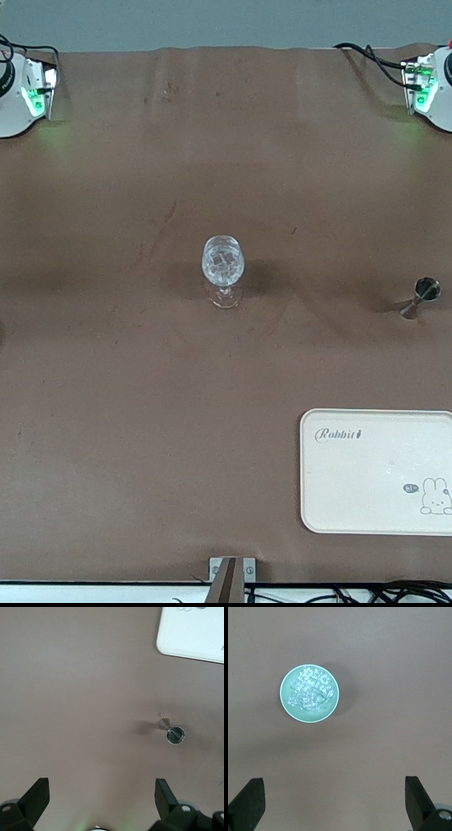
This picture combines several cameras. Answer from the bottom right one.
tool tip to the bowl at (285, 694), distance please
Reply in plain English.
=> It's 42.0 cm.
how do i move the hand so it points straight at the ice at (311, 690), left/right and up/down
Reply in plain English.
=> Shift it 7.9 cm left and 2.0 cm up.
Report the depth value at the ice at (311, 690). Reply in plain English.
=> The camera is 57.0 cm from the ice at (311, 690).
